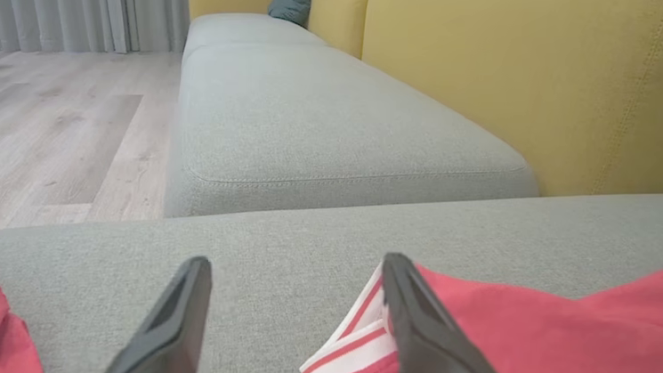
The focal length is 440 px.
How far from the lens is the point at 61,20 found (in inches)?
124.46

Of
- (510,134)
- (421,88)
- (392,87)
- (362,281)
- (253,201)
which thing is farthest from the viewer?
(421,88)

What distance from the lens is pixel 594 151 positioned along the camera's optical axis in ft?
2.218

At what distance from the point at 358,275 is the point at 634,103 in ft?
1.742

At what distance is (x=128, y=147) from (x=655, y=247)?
1.558 m

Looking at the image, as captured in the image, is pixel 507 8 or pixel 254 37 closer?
pixel 507 8

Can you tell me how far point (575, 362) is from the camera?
20.3 cm

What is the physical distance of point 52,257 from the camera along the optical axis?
1.045ft

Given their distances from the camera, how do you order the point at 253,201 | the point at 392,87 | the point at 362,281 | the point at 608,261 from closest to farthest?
1. the point at 362,281
2. the point at 608,261
3. the point at 253,201
4. the point at 392,87

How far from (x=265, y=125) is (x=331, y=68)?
1.663ft

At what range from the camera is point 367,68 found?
4.020 ft

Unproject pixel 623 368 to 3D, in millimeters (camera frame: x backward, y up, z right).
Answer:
(-200, -84, 135)

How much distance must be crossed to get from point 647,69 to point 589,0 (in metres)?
0.140

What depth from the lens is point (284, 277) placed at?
309 millimetres

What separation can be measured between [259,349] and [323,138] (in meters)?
0.452

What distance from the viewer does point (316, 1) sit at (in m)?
2.190

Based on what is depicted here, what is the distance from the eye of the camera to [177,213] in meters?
0.582

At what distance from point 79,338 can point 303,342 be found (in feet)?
0.439

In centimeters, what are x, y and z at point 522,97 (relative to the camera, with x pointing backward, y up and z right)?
(-80.6, 15.4, 33.3)

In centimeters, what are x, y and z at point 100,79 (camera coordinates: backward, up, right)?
(-246.6, 62.1, -133.7)

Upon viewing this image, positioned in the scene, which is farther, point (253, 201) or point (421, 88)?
point (421, 88)

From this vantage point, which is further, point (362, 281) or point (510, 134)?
point (510, 134)

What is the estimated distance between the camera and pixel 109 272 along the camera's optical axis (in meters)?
0.303
